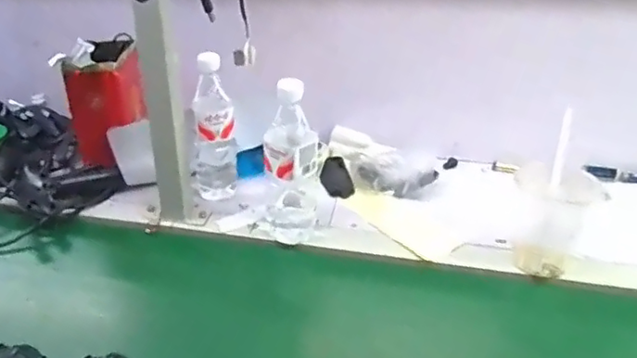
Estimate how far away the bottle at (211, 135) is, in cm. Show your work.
Opposite edges: (212, 51), (214, 201)
Real size ≈ 22.4 cm
Apparent size = √((214 - 212)² + (201 - 51)²) = 150 px
Focal length ≈ 600 px
Distance from the camera = focal length × real size / apparent size = 600 × 22.4 / 150 = 89.6 cm
